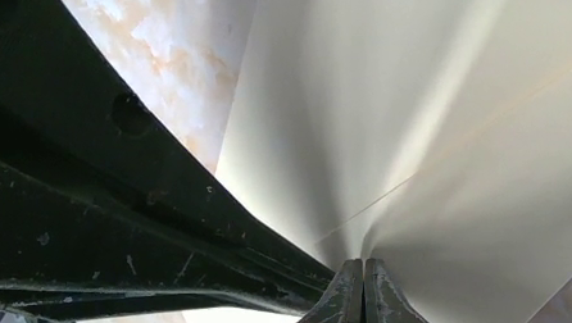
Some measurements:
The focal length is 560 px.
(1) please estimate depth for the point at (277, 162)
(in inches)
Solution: I'd say 6.9 inches.
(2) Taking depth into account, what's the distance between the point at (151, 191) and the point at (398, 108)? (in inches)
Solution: Roughly 2.3 inches in a straight line.
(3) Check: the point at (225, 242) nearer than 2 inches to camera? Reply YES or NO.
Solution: NO
